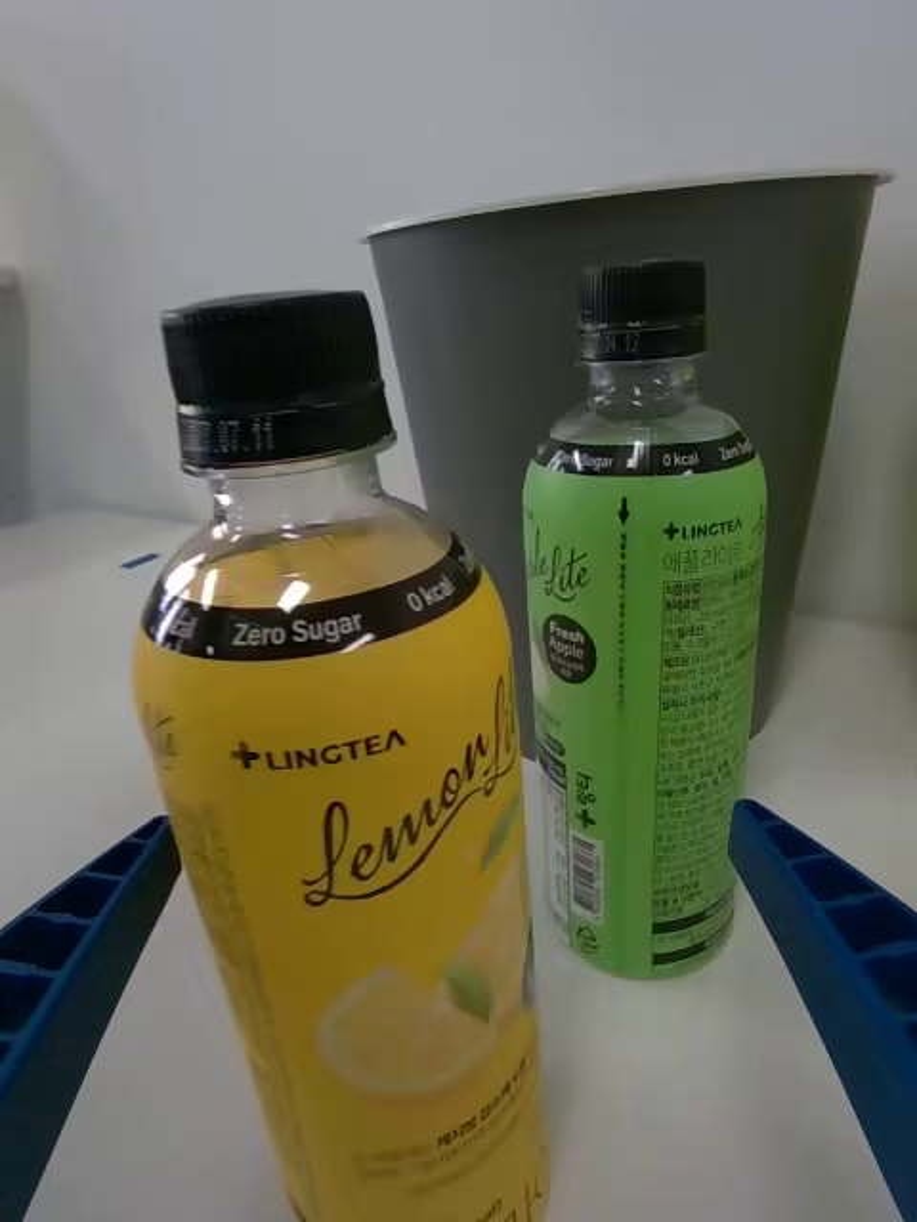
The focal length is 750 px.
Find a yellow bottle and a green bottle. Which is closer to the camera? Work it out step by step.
Yellow bottle: at (329, 718), depth ≈ 10.0 cm
Green bottle: at (644, 531), depth ≈ 17.3 cm
Comparison: 10.0 < 17.3
Closer to the camera: yellow bottle
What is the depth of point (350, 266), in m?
0.540
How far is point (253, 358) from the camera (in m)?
0.098
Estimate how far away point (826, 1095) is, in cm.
19.9
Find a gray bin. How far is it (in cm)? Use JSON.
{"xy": [482, 333], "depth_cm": 26.2}
